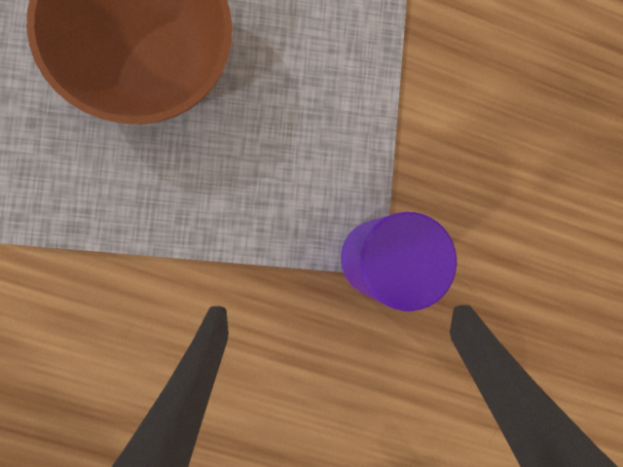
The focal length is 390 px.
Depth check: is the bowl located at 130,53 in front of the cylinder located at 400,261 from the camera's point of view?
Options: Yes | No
No
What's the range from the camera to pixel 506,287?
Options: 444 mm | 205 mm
205 mm
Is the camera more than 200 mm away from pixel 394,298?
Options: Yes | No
No
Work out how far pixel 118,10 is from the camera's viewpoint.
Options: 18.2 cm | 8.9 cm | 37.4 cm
18.2 cm
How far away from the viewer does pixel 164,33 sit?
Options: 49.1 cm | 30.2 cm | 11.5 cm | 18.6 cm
18.6 cm
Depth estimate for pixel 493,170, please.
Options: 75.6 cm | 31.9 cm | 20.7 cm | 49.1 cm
20.7 cm
